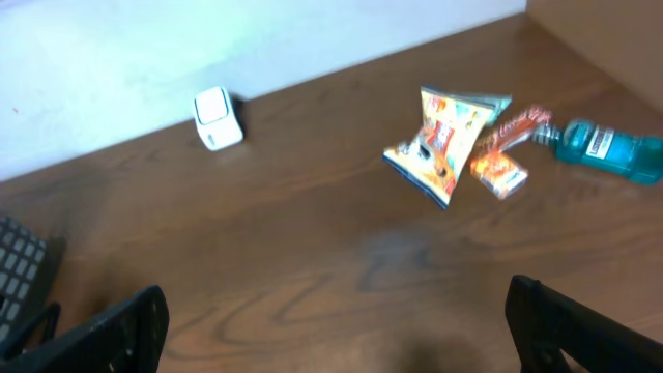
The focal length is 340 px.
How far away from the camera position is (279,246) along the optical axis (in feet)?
1.918

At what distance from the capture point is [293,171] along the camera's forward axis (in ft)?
2.224

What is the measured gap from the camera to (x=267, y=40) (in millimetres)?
752

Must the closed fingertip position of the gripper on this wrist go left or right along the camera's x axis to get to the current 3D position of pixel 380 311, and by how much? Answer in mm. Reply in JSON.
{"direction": "right", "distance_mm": 76}

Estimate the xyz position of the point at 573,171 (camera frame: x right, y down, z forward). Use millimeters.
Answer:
(398, -22, 540)

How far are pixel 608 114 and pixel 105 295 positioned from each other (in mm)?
961

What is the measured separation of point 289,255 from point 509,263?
0.338 metres

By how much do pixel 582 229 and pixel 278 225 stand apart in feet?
1.568

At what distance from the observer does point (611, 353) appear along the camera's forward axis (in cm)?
6.1

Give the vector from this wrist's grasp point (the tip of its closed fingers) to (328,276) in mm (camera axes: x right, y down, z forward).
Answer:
(1, 109, 438)

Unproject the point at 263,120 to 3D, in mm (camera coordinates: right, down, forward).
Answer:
(-153, -152, 795)

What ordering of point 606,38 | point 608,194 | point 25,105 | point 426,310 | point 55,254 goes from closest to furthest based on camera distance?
1. point 426,310
2. point 608,194
3. point 606,38
4. point 55,254
5. point 25,105

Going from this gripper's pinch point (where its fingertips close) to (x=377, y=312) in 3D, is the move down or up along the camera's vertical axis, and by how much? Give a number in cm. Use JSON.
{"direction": "down", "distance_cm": 14.9}

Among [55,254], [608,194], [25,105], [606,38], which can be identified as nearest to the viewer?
[608,194]

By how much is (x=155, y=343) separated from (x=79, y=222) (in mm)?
833

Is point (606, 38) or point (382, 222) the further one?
point (606, 38)

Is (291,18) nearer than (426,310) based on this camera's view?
No

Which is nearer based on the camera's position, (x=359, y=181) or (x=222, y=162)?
(x=359, y=181)

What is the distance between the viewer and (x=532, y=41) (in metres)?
0.738

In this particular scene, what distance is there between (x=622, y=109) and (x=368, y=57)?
51.5 cm

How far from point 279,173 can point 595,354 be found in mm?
640

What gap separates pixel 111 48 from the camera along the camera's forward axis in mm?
706

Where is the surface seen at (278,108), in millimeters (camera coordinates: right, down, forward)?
(-120, -184, 807)

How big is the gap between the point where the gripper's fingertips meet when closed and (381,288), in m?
0.432

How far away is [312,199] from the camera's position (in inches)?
24.68

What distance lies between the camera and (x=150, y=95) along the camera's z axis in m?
0.804

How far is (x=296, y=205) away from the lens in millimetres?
626
